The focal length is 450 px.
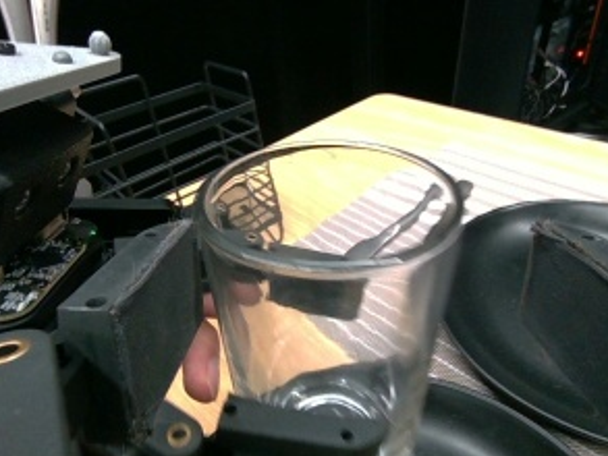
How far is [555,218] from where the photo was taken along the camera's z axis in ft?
1.14

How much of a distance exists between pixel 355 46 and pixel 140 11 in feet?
2.16

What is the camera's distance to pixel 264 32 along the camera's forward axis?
1296mm

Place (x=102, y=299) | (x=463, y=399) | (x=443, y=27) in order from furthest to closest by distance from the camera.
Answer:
(x=443, y=27), (x=463, y=399), (x=102, y=299)

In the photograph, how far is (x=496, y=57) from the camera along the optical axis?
1.41 metres

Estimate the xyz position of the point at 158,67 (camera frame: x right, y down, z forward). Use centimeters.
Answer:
(-35.6, -39.6, 112.7)

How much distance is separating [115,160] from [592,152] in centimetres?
45.5

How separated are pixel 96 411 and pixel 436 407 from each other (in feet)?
0.59

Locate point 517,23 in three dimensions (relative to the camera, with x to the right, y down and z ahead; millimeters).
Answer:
(642, -614, 1322)

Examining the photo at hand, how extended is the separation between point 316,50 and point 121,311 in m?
1.48

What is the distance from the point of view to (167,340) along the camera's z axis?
3.93 inches

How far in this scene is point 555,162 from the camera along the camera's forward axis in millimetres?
451

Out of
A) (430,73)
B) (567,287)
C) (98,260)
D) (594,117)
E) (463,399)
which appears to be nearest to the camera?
(567,287)

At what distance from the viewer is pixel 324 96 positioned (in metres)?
1.54

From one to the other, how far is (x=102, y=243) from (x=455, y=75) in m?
1.42

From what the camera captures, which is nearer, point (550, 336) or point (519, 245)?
point (550, 336)

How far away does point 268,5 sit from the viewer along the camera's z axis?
127.4cm

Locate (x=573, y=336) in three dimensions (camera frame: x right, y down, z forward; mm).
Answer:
(62, 25, 100)

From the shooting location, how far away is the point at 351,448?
0.260ft

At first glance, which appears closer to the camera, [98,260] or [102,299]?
[102,299]

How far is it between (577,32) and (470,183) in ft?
5.42

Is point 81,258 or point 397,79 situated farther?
point 397,79

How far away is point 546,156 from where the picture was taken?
1.521 feet
